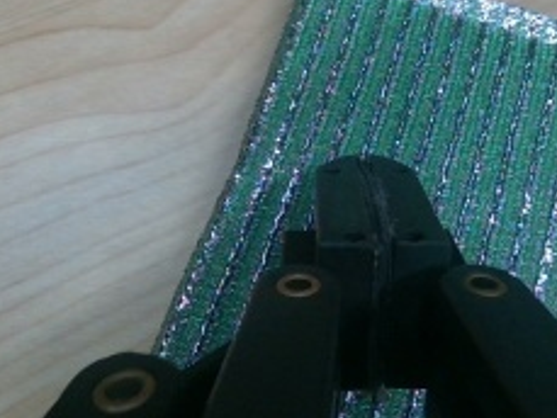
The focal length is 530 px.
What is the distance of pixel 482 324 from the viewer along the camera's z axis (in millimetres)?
65

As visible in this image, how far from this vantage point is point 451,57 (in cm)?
12.4

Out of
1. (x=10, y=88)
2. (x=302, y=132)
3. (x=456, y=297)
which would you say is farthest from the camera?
(x=10, y=88)

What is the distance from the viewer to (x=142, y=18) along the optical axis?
0.470 feet

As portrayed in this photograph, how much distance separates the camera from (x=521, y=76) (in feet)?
0.399

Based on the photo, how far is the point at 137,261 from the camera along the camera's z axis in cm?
12.6

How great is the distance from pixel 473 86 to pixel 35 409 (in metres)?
0.121

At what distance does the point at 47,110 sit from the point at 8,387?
0.216ft

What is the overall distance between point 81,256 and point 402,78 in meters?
0.086

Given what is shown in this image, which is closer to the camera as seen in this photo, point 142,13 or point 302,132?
point 302,132

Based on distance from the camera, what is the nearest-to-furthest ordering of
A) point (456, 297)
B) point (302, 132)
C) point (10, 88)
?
1. point (456, 297)
2. point (302, 132)
3. point (10, 88)

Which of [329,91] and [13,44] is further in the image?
[13,44]

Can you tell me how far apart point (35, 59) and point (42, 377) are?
0.261ft

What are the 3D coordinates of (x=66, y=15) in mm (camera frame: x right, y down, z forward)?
(-57, -52, 144)

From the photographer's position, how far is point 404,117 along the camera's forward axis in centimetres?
11.6

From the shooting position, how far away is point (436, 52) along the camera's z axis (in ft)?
0.407

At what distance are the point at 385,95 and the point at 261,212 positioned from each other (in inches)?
1.60

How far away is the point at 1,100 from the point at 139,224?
0.050 m

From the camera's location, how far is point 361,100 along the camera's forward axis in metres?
0.118

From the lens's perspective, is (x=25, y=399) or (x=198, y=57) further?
(x=198, y=57)

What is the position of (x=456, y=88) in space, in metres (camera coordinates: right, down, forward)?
(0.042, -0.028, 0.120)

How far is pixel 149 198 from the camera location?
130 millimetres

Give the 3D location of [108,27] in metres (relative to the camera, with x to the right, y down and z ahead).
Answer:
(-0.045, -0.049, 0.142)
